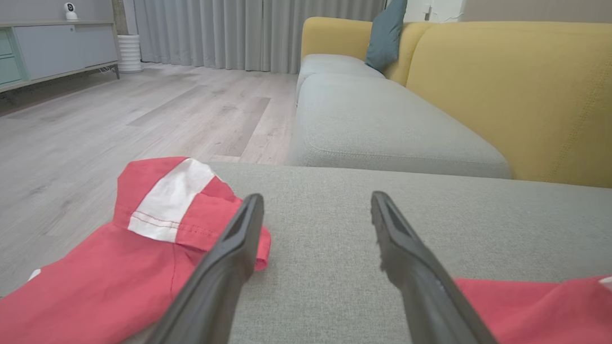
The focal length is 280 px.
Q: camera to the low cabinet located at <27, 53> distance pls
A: Relative to the camera, the low cabinet located at <27, 53> sits at a depth of 1.706 m.
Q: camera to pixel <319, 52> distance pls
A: Relative to the camera, pixel <319, 52> sits at a depth of 2.746 m.
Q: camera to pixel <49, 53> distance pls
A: Relative to the camera, pixel <49, 53> sits at a depth of 1.862 m.
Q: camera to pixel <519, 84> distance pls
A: Relative to the camera, pixel <519, 84> sits at a depth of 0.723 m.
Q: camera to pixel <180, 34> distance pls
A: Relative to the camera, pixel <180, 34> sits at a depth of 3.489 m.
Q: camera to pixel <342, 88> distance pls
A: Relative to the camera, pixel <342, 88> sits at a depth of 1.142 m.
